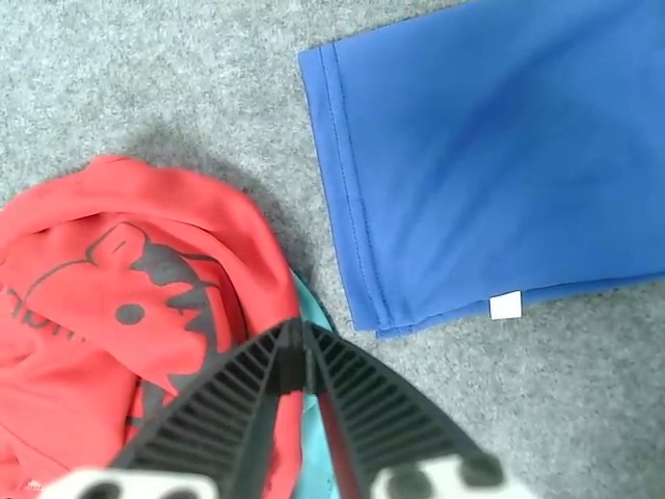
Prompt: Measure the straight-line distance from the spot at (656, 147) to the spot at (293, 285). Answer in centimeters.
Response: Roughly 17.9 cm

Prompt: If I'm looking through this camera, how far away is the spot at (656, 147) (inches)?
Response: Roughly 8.5 in

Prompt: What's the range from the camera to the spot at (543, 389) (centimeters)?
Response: Roughly 23.5 cm

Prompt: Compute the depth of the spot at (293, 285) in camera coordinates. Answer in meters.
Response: Roughly 0.223 m

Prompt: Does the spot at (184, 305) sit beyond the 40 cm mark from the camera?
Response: Nope

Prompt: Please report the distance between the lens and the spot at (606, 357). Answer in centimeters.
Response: Roughly 22.9 cm

